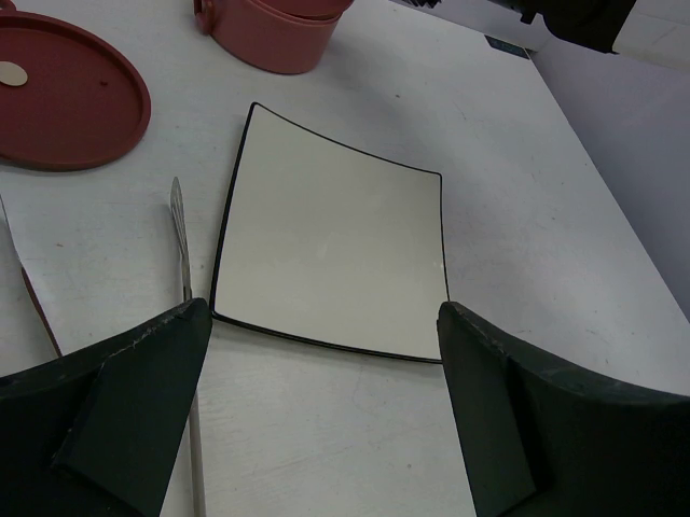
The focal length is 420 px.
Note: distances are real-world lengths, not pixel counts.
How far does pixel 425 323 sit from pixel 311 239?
12.4 cm

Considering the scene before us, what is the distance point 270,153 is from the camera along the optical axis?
38.0 centimetres

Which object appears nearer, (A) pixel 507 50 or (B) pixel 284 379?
(B) pixel 284 379

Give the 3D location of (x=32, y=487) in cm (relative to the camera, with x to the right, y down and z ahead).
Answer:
(-4.9, 3.6, 6.8)

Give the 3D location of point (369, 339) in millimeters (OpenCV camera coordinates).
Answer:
(26, 62, 339)

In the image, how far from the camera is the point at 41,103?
1.050 feet

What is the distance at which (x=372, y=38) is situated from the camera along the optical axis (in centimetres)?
58.4

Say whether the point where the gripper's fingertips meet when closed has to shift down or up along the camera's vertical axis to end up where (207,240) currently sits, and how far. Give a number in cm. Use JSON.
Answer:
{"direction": "up", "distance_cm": 3.4}

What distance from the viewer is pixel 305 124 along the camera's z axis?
44.5cm

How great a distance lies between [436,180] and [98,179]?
0.32m

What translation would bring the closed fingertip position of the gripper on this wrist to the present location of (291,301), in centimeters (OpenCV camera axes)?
(-2.9, 1.3, 17.5)

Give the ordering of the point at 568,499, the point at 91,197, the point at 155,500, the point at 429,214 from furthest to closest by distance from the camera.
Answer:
the point at 429,214 → the point at 91,197 → the point at 155,500 → the point at 568,499

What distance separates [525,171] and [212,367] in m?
0.51

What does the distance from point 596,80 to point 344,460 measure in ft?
2.59

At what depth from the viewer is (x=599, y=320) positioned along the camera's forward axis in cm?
51.1

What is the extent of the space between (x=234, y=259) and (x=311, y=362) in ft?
0.32

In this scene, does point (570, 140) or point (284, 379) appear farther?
point (570, 140)

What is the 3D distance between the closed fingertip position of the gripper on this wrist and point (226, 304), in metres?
0.16

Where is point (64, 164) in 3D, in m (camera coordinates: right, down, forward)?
(-0.197, -0.071, 0.303)

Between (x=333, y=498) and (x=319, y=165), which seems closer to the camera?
(x=333, y=498)

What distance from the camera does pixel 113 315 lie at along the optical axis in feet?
0.92

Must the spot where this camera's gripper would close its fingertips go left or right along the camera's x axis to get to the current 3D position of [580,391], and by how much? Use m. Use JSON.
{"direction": "right", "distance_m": 0.045}

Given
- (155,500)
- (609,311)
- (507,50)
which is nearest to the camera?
(155,500)

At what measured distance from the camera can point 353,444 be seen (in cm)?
31.1

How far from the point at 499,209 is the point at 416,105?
0.17 m

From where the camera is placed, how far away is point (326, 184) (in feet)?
1.30

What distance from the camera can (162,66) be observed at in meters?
0.40
